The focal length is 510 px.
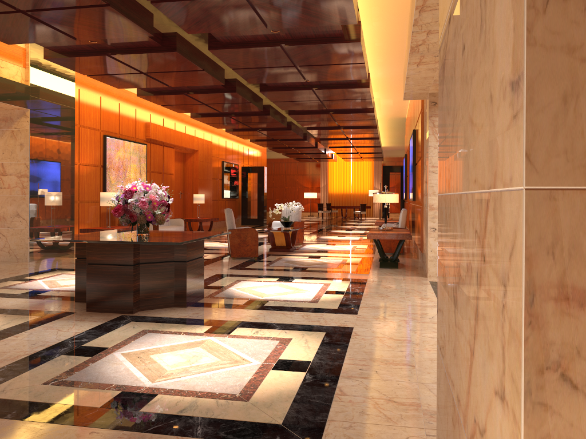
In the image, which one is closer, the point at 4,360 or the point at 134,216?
the point at 4,360

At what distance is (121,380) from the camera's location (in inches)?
128

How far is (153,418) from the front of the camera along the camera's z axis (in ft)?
8.83

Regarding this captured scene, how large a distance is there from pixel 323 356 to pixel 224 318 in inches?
58.3

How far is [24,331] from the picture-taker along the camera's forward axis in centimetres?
440

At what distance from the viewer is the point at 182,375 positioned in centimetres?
334

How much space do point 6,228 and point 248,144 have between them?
14728mm

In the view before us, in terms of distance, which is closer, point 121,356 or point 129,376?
point 129,376

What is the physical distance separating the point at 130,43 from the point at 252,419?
608cm

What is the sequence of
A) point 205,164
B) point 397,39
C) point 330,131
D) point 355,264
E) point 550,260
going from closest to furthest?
point 550,260 → point 355,264 → point 397,39 → point 330,131 → point 205,164

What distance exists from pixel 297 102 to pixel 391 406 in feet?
29.4

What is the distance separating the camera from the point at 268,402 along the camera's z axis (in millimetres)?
2910

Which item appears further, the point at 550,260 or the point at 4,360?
the point at 4,360

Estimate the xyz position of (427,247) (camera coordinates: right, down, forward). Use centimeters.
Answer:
(201, 73, 761)

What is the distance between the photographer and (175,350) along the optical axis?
3.88m

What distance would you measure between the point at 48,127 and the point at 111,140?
7.24 ft

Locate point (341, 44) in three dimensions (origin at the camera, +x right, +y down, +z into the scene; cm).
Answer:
(67, -212, 693)

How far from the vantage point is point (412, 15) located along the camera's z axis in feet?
14.8

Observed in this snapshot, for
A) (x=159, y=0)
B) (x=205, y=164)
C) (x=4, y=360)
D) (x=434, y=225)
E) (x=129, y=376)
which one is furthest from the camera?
(x=205, y=164)

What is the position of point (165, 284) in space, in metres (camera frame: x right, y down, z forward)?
(-1.35, 0.90, 5.37)

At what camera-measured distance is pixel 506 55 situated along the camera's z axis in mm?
831

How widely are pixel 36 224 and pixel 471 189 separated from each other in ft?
31.5

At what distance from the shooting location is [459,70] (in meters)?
1.40
